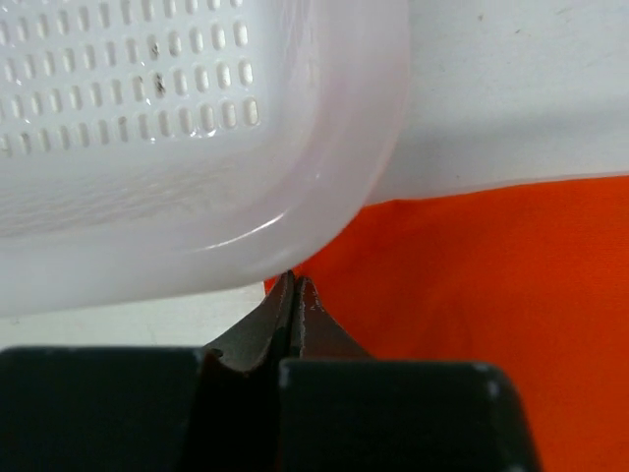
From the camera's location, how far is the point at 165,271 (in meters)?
0.07

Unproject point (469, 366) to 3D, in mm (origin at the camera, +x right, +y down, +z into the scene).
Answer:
(14, 11, 34)

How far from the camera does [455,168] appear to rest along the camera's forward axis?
161 millimetres

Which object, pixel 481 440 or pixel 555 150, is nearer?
pixel 481 440

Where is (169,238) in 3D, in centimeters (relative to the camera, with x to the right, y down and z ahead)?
(-2.6, 0.0, 7.0)

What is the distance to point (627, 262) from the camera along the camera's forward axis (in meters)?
0.16

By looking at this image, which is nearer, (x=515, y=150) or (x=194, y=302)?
(x=515, y=150)

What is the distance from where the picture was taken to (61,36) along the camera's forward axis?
16.8 cm

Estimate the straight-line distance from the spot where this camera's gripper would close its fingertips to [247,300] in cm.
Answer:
3.9

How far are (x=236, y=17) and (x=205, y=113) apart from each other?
42 mm

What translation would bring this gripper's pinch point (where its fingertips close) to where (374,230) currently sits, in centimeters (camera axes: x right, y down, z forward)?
(3.3, -2.1, 2.0)

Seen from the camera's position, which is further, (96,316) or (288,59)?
(96,316)

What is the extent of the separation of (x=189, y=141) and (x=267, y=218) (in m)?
0.12

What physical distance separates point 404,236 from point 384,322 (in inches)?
1.54

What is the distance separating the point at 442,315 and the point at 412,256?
2.9 cm

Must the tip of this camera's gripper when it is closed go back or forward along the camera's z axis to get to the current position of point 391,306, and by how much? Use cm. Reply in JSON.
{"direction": "forward", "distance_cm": 2.2}

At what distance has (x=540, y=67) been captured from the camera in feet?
0.50

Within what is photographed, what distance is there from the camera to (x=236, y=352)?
7.6cm

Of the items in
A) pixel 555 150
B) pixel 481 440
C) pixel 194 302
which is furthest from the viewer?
pixel 194 302

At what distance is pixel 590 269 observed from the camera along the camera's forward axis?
0.525ft

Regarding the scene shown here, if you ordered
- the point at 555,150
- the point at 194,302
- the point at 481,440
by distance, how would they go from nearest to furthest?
the point at 481,440
the point at 555,150
the point at 194,302

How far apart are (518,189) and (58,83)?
207 millimetres

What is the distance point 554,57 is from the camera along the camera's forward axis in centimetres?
15.2

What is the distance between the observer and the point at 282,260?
68mm

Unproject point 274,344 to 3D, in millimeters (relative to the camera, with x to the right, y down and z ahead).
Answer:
(-8, 23, 82)

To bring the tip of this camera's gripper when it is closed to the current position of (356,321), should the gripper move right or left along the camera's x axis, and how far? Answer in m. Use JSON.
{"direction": "right", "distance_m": 0.025}
